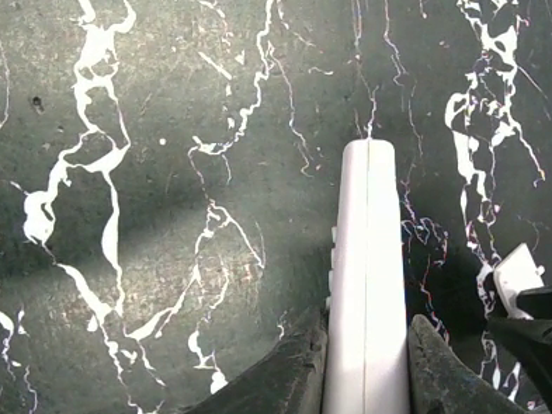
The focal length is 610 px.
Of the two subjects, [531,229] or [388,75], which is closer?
[388,75]

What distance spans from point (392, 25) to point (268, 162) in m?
0.098

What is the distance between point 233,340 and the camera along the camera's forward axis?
295mm

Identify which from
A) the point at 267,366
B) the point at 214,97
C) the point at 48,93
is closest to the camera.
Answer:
the point at 267,366

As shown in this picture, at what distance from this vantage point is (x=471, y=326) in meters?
0.354

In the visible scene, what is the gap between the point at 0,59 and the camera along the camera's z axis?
25.0cm

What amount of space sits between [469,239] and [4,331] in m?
0.240

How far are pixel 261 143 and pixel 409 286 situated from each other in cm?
11.6

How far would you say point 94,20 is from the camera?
0.261 meters

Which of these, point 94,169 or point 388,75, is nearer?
point 94,169

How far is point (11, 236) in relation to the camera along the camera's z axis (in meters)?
0.256

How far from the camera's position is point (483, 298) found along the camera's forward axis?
356 millimetres

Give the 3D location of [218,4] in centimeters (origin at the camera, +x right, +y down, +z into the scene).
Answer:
(-2.3, -8.8, 27.9)

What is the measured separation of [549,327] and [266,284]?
145 mm

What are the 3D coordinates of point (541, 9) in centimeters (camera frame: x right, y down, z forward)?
(16.0, -12.0, 35.2)

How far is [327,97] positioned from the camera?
30.3cm

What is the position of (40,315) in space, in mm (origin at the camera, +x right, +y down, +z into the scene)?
(-94, 45, 262)

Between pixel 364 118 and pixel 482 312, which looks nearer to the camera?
pixel 364 118

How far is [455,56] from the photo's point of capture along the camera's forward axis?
0.331 metres

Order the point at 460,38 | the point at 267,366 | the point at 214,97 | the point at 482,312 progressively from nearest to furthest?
the point at 267,366
the point at 214,97
the point at 460,38
the point at 482,312

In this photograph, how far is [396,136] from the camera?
0.321 m

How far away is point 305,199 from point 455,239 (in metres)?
0.100

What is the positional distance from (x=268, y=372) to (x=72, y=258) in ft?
0.593
